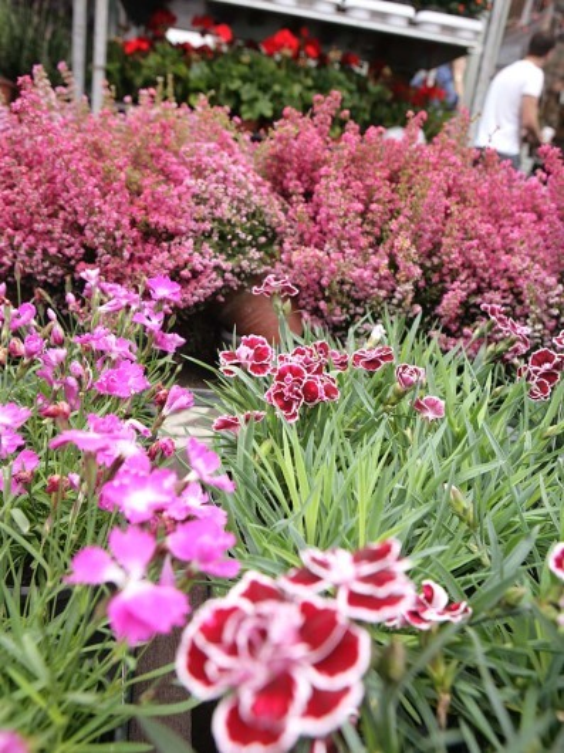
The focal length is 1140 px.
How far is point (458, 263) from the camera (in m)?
1.643
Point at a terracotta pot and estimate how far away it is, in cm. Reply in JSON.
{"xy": [255, 316], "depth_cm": 169.8}
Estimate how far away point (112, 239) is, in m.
1.579
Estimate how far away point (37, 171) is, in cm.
158.9
